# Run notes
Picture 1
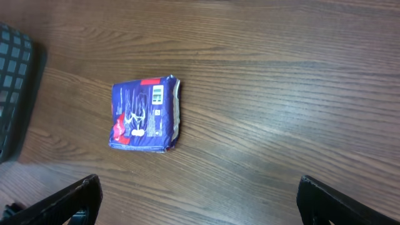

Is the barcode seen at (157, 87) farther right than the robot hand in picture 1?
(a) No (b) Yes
(a) No
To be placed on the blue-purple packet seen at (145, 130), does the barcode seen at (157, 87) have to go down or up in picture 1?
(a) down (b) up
(a) down
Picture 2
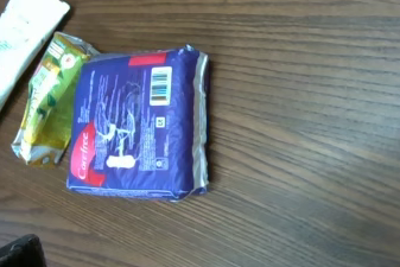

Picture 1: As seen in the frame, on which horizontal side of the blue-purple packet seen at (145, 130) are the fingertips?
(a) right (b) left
(a) right
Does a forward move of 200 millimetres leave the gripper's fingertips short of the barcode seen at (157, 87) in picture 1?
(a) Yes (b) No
(a) Yes
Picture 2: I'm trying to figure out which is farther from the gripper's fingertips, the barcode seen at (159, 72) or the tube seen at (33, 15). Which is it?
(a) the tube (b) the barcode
(a) the tube
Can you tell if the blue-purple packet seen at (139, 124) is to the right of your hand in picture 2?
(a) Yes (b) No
(b) No
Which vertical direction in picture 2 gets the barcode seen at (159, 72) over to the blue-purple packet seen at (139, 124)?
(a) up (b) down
(b) down
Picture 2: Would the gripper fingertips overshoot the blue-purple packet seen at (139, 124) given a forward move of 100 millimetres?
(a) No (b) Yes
(a) No
